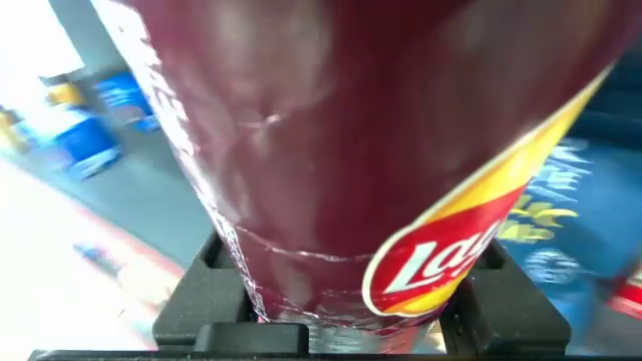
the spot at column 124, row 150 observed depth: 0.634m
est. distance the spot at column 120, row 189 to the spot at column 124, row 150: 0.115m
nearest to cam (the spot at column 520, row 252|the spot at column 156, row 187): the spot at column 520, row 252
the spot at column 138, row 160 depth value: 0.609m
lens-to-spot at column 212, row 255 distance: 0.089m
